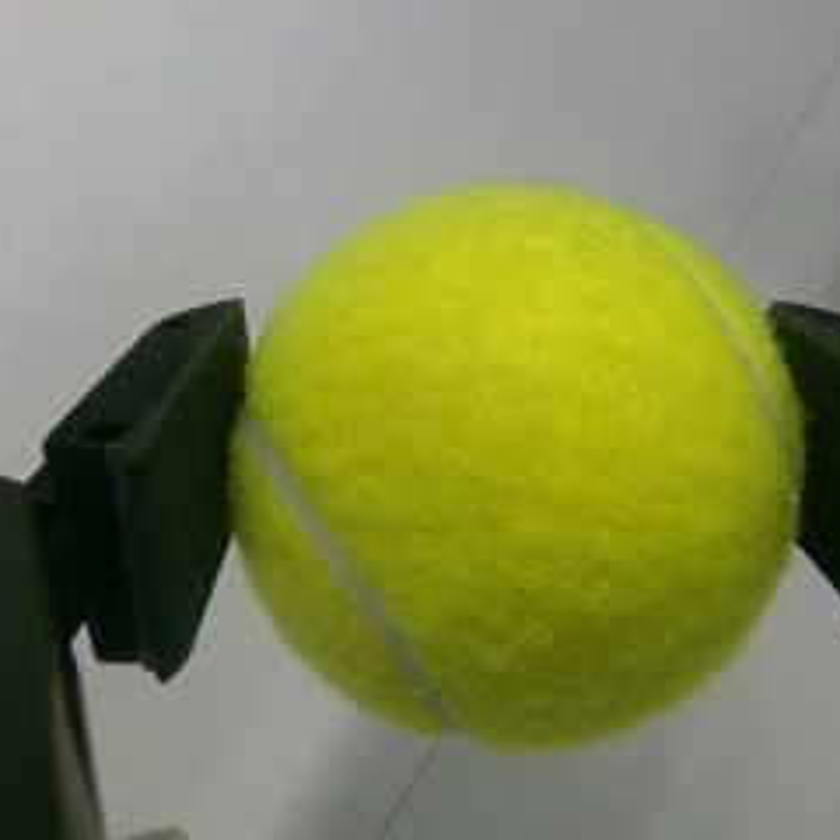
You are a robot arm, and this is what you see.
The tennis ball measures 67mm across.
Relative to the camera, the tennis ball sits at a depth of 79mm.
